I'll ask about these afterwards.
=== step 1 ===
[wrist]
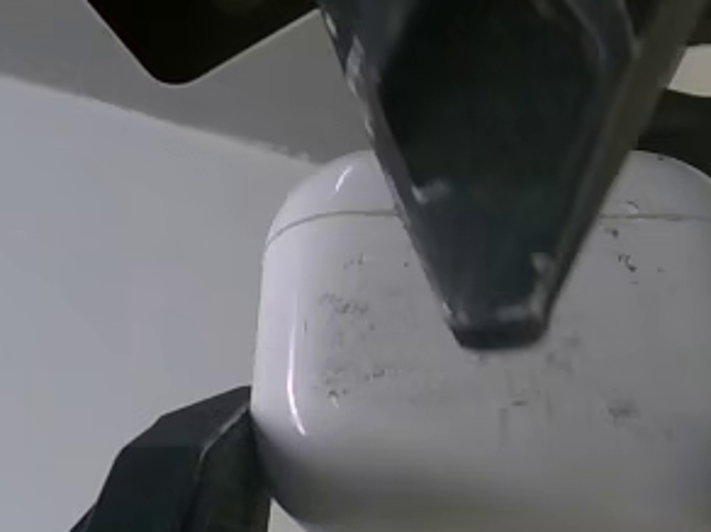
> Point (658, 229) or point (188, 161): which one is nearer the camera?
point (658, 229)
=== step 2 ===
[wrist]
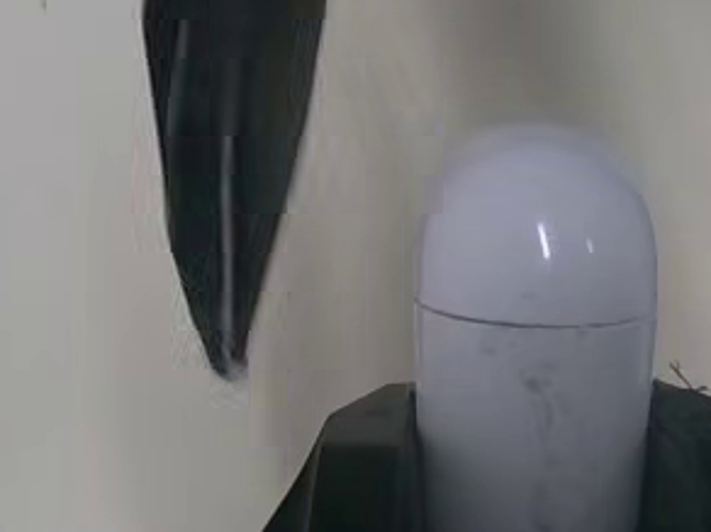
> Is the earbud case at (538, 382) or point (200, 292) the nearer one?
the earbud case at (538, 382)
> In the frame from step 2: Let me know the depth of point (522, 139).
about 3.3 in
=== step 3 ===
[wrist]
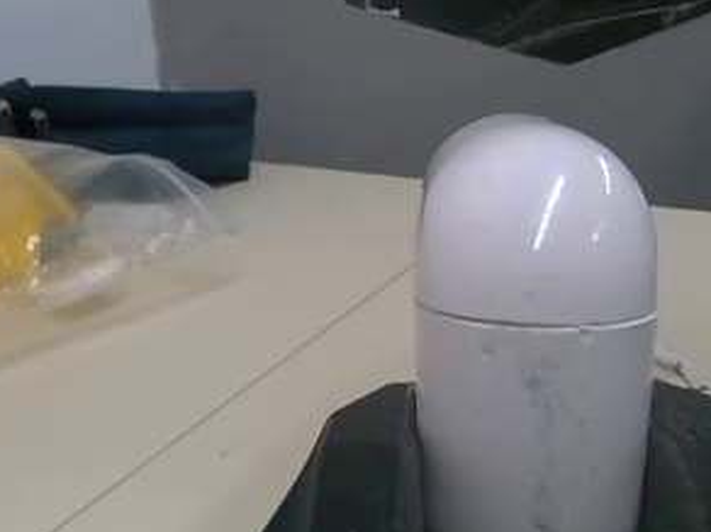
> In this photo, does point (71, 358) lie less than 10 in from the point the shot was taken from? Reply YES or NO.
NO
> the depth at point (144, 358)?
about 17.4 in
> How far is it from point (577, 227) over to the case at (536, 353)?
about 0.4 in
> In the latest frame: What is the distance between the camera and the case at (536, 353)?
about 3.0 in
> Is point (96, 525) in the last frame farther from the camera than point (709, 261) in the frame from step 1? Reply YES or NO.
YES
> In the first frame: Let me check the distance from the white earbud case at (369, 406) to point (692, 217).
about 1.5 in
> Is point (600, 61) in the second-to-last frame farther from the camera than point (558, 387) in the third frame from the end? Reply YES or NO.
YES
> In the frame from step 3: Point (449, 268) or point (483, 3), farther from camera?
point (483, 3)
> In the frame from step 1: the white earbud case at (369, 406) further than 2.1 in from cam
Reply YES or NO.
YES
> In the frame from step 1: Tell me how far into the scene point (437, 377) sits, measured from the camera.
about 3.5 in
